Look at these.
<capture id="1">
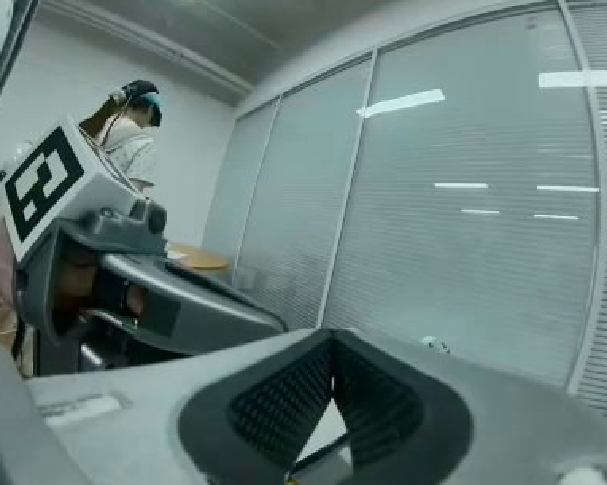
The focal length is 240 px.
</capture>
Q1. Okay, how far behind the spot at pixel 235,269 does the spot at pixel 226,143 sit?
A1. 0.84 m

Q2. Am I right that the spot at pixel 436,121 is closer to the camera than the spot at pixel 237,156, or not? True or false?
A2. true

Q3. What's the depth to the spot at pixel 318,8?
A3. 1.96 m

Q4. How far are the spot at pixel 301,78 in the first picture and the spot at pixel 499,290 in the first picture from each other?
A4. 2.14 m

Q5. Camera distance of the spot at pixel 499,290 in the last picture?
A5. 0.66 m

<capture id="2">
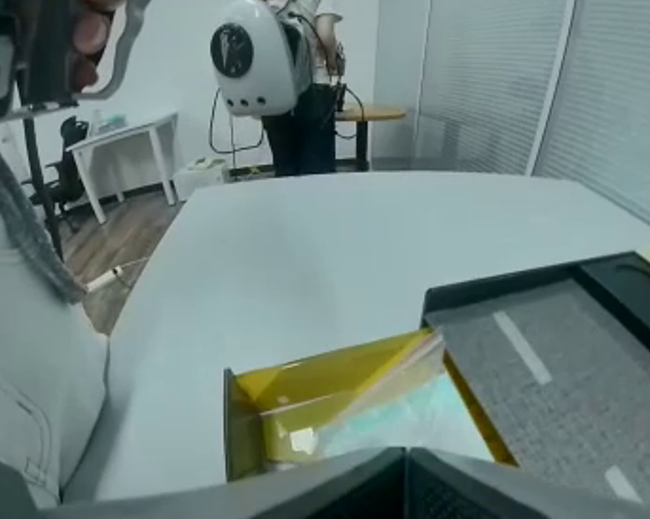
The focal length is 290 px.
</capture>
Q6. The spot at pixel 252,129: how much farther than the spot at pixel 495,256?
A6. 2.50 m

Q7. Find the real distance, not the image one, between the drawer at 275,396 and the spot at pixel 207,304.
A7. 0.15 m

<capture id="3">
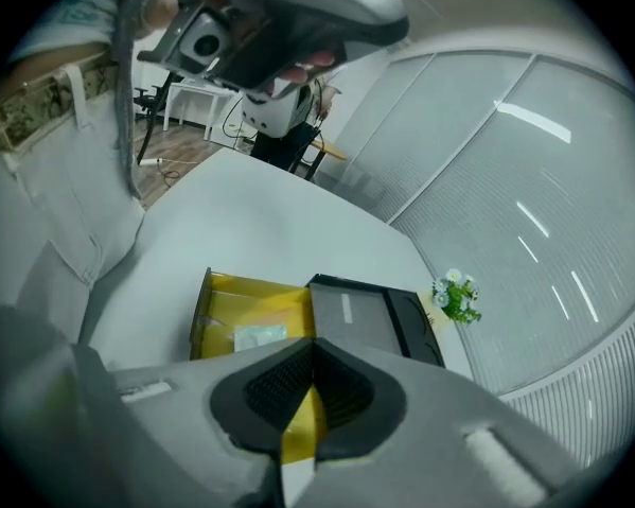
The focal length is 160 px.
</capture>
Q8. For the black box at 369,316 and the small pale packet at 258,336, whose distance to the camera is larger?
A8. the black box

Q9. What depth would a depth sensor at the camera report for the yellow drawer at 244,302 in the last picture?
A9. 0.19 m

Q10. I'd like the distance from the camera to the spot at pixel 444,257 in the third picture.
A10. 0.68 m

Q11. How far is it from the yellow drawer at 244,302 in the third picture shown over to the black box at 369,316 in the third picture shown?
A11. 0.17 m

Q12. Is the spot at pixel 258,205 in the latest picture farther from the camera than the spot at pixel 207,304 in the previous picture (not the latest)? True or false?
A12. true

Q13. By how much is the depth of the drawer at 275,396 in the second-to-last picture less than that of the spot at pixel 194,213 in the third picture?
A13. 0.06 m

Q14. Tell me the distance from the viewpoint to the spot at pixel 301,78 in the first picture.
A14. 1.85 m

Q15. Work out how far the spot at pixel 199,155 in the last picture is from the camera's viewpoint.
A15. 1.57 m

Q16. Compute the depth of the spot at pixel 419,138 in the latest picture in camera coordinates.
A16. 0.96 m

